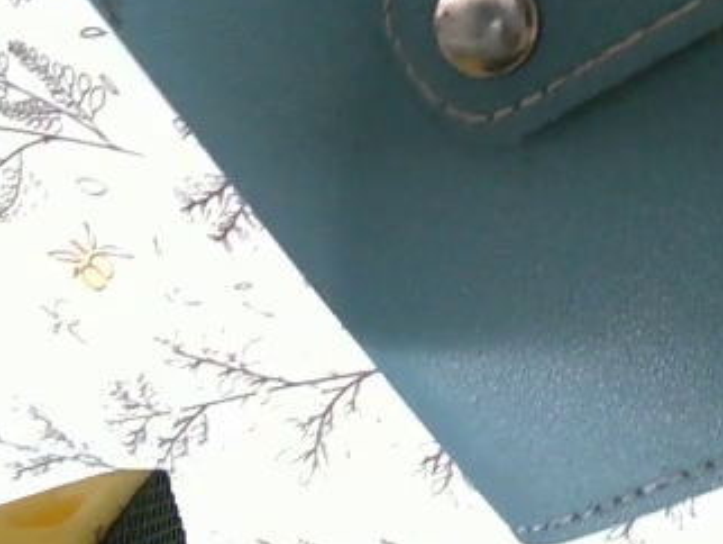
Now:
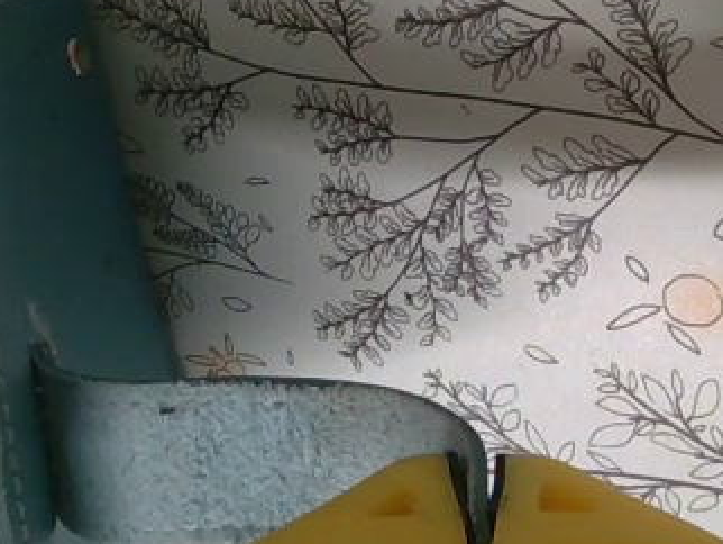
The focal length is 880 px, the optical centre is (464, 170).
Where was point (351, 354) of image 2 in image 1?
[221, 237]
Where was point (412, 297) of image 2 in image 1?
hidden
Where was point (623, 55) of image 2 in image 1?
out of view
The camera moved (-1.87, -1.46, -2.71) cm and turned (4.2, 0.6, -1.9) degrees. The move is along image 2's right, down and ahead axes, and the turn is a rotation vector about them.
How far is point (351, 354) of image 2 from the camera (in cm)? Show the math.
Match in image 1: (221, 237)
Lens distortion: small
Corrected for the turn = (221, 237) rotated by (-4.2, -0.6, 1.9) degrees = (206, 294)
Shift in x = 206 - 351 = -145 px
Pixels from centre = 206 - 464 = -258 px
Depth = (focal length * move right - pixels from centre * move ahead) / shift = (880 * (-1.87) - (-258) * (-2.71)) / (-145) = (-1645.6 - 699.18) / (-145) = -2344.78 / (-145) = 16.2 cm
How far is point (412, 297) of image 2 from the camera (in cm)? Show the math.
Match in image 1: hidden, so can't triangulate
Depth ~ 15.2 cm
